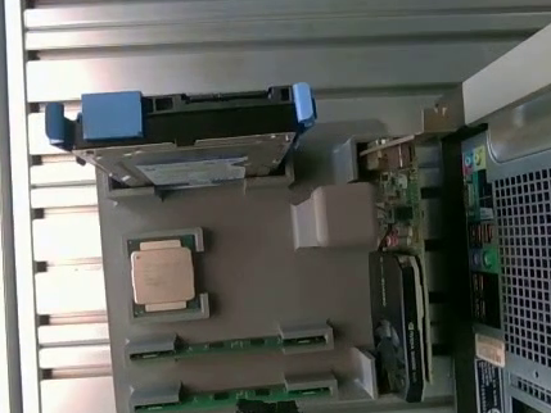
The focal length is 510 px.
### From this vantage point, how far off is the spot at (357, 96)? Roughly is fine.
about 40cm

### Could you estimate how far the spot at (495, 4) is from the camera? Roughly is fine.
about 41cm

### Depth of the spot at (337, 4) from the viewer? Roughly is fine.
about 40cm

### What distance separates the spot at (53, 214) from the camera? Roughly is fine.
about 37cm

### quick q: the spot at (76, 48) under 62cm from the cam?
yes

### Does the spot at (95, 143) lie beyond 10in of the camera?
no

